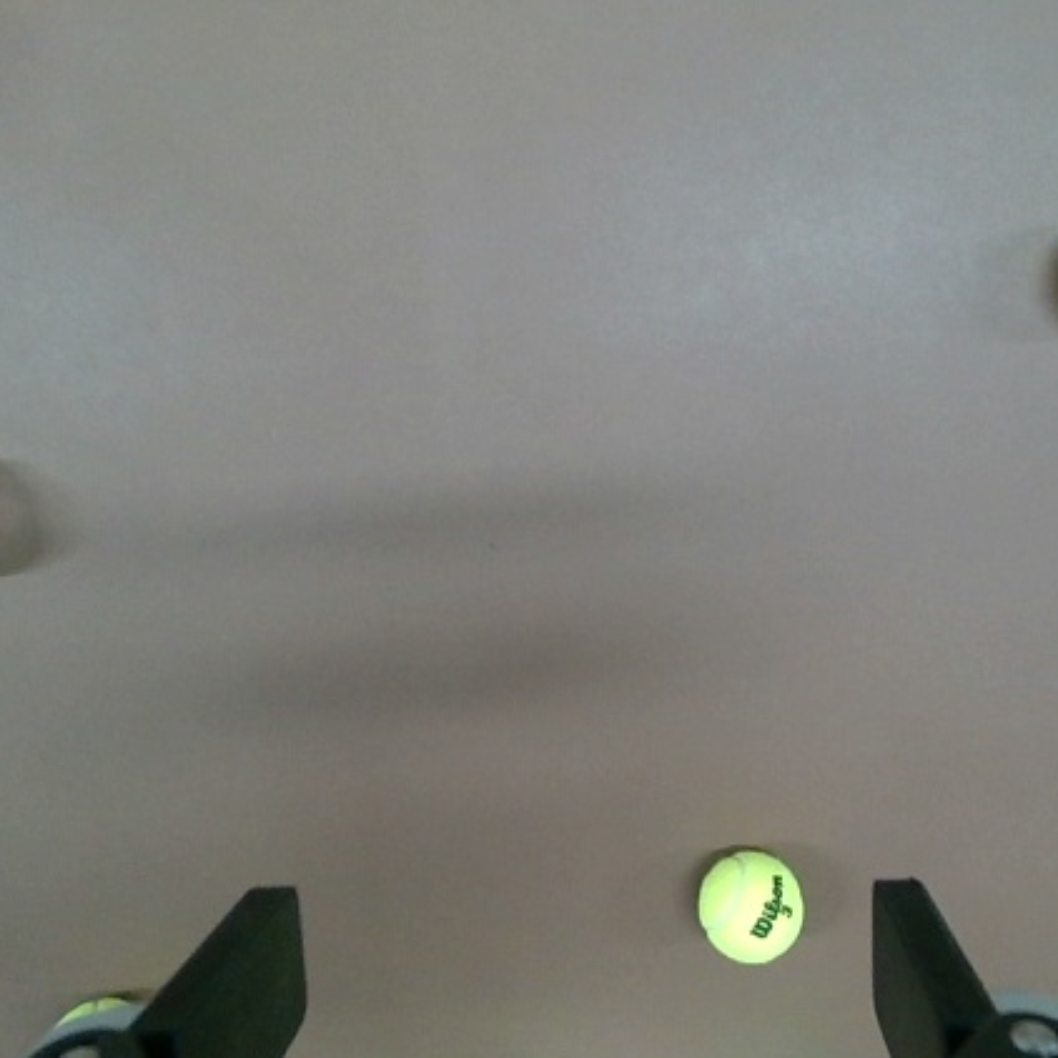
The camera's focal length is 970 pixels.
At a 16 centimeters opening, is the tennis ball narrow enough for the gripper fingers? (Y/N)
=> Y
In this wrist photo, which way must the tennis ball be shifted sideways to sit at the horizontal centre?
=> left
